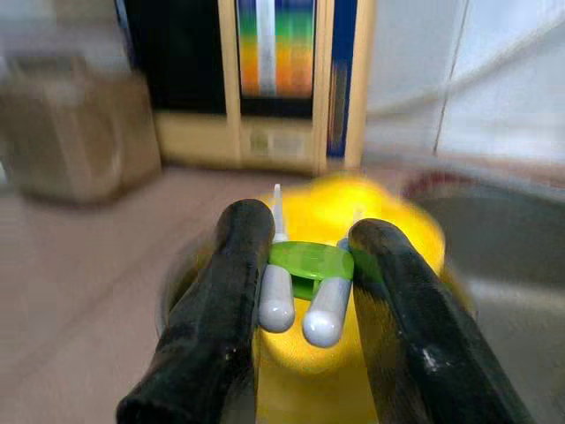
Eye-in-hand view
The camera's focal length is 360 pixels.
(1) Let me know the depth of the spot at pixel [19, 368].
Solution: Depth: 7.1in.
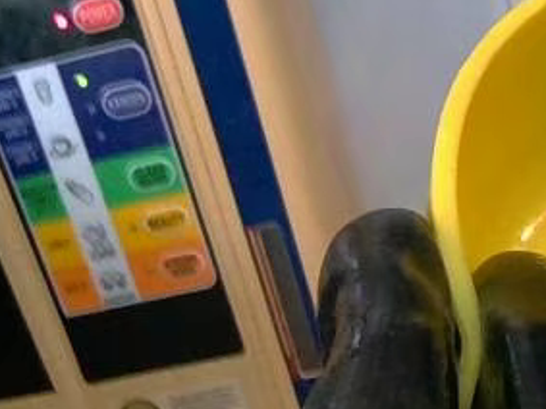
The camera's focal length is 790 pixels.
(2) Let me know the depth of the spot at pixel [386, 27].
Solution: Depth: 17.8in.
